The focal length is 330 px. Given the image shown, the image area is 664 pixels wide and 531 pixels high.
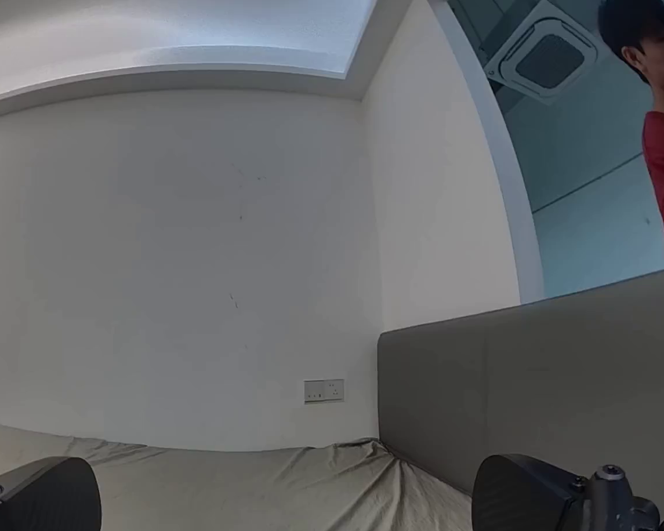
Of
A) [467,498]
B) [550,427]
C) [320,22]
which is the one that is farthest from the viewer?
[320,22]

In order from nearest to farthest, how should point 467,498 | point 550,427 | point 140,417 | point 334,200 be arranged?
point 550,427
point 467,498
point 140,417
point 334,200

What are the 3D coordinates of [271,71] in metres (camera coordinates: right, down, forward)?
(-0.303, -1.081, 1.612)

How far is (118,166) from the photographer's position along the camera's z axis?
139.0 cm

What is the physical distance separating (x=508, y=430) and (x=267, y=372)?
0.99 meters

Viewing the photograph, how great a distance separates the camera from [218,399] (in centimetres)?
123.7

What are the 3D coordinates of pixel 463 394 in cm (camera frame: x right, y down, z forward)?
(36.2, 33.6, 80.4)

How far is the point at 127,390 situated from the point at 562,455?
4.885ft

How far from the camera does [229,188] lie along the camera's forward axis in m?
1.51

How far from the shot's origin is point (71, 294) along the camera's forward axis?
3.840 feet

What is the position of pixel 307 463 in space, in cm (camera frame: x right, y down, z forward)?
(-7.4, 72.7, 106.5)

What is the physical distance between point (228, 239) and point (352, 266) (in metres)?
0.59

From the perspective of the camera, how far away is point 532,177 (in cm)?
440.6

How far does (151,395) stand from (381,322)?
42.79 inches

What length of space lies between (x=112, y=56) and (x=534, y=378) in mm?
2449

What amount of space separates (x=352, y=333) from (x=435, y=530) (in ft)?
3.16

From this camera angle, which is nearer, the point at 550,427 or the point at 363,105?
the point at 550,427

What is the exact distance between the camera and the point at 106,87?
1445 mm

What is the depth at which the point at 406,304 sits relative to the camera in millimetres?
1322

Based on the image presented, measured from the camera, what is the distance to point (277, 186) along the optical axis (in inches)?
61.94

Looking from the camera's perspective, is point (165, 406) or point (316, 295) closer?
point (165, 406)

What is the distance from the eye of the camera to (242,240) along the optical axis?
145.2cm

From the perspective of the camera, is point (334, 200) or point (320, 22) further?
point (320, 22)
